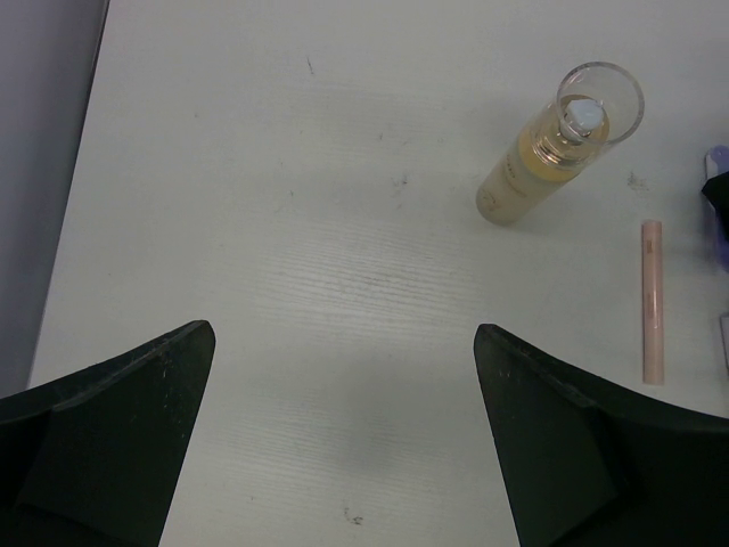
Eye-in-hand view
> The bottle at pixel x=596, y=111 never gets reached by a sideways scan starting at the image centre if the scan goes which way, right or left?
left
> When packing items in order from the camera's right side to its left side, would the gripper be packed after the bottle at pixel x=596, y=111?
yes
